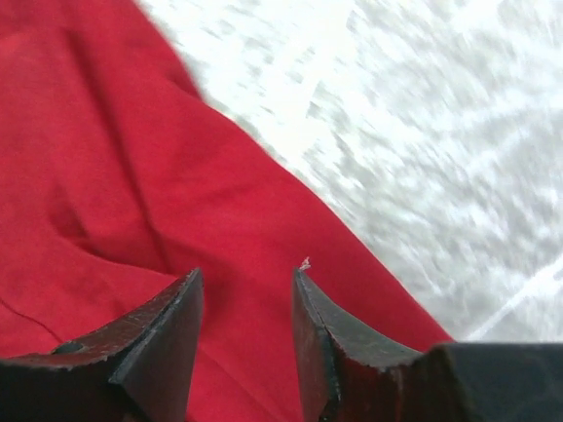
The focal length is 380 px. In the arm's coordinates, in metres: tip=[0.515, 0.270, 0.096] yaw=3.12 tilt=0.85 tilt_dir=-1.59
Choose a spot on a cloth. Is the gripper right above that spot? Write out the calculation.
Cloth: at (93, 182)
Where the gripper would land: (250, 262)
Gap right in the picture ≈ -0.088 m
Gap up in the picture ≈ 0.045 m
Picture right, in the arm's axes = (cos(yaw), sin(yaw)) = (cos(3.12), sin(3.12)) = (-1.000, 0.022)
Picture up, in the arm's axes = (-sin(yaw), cos(yaw)) = (-0.022, -1.000)
Move = gap right · picture right + gap up · picture up = -0.088 · (-1.000, 0.022) + 0.045 · (-0.022, -1.000) = (0.087, -0.047) m
Goal = tip + move = (0.515, 0.270) + (0.087, -0.047) = (0.602, 0.223) m
Distance to move = √(0.087² + (-0.047)²) = 0.099 m
Lined up (within 0.02 m)? 0.099 ≥ 0.02, so no
